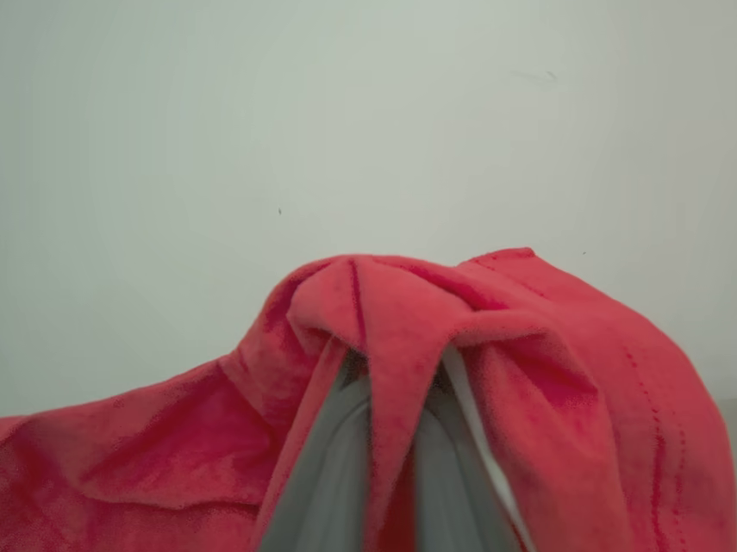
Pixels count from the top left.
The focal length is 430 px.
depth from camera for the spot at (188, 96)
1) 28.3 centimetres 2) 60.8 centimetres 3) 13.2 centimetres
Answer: 2
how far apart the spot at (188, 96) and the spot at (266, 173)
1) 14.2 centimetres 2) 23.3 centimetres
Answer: 1
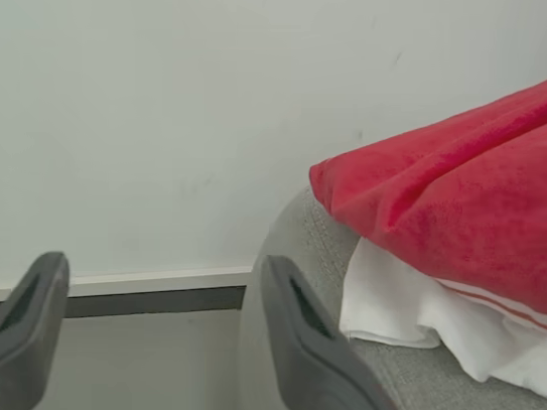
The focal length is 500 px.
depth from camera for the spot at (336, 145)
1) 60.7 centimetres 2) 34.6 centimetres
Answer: 1
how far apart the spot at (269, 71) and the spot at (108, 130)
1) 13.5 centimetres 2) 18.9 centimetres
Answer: 2
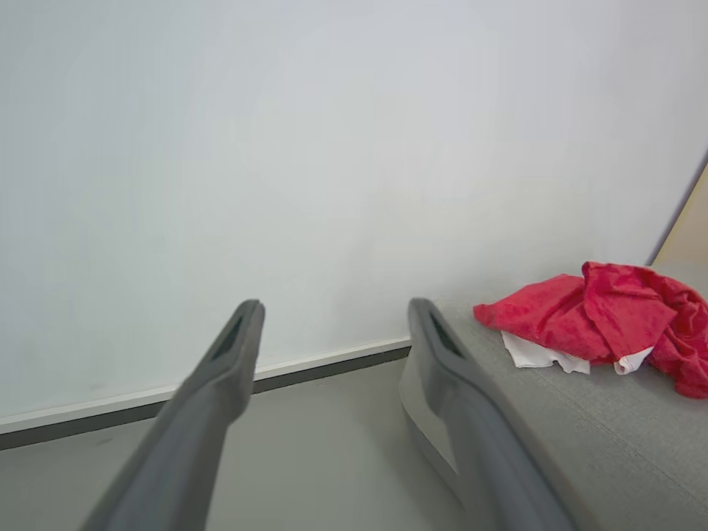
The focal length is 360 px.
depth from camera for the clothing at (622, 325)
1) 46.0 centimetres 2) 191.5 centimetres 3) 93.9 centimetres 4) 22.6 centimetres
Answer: 1
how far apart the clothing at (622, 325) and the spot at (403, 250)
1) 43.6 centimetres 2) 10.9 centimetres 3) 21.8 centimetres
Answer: 1
